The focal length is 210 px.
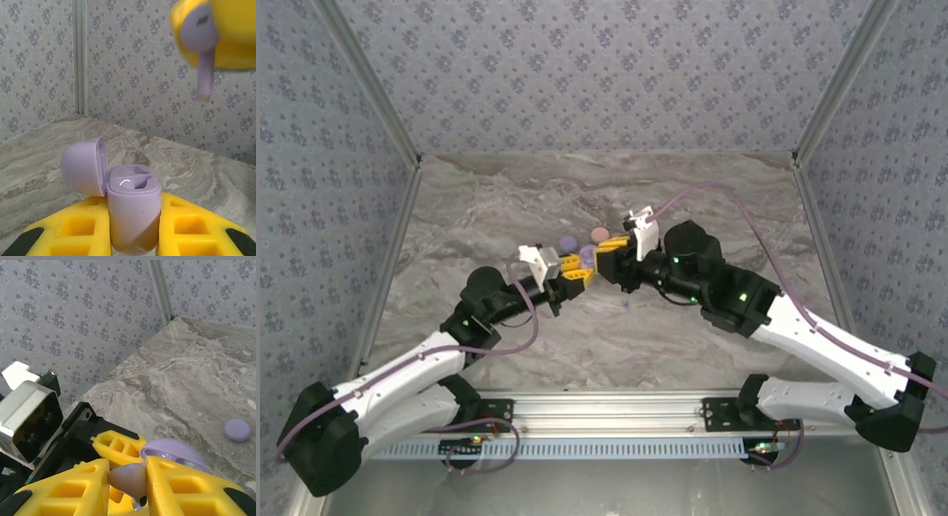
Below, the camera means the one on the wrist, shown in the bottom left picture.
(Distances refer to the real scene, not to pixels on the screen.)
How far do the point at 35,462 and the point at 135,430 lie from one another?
0.385 meters

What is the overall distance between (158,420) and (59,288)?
0.469 m

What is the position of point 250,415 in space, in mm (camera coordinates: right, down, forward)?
(262, 59, 446)

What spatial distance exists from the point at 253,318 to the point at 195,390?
1.009 ft

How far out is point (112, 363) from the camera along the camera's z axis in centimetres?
81.6

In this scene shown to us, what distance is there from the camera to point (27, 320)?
1.897 feet

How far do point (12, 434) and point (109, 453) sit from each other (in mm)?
73

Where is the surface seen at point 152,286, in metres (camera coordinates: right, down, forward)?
(0.095, -0.391, 0.797)

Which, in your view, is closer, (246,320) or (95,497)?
(95,497)

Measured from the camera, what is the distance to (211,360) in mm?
601

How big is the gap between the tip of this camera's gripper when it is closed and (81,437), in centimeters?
8.5

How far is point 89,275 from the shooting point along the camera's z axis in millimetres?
637

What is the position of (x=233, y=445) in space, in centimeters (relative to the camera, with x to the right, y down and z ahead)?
(21.1, 11.5, 41.7)

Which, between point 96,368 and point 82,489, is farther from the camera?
point 96,368

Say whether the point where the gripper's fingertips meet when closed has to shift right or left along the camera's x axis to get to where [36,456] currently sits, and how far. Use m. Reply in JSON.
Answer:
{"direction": "left", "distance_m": 0.063}

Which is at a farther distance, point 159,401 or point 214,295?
point 214,295

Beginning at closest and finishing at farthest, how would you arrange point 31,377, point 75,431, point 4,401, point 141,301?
1. point 4,401
2. point 31,377
3. point 75,431
4. point 141,301

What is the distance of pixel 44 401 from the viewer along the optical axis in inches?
5.18

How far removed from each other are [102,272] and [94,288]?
0.054 m

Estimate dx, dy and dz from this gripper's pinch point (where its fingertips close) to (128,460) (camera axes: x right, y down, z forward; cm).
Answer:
(0.1, 1.9, 6.2)

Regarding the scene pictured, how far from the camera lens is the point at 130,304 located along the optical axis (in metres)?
0.768

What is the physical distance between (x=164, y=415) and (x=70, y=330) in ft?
1.316

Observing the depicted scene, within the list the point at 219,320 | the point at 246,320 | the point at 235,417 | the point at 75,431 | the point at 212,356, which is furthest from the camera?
the point at 219,320

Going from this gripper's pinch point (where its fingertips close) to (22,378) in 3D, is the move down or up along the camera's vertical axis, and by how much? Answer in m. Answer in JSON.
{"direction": "up", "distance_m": 0.043}

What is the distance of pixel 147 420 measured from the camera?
0.537 meters

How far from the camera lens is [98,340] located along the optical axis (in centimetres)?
74.2

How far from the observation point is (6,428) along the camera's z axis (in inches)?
4.49
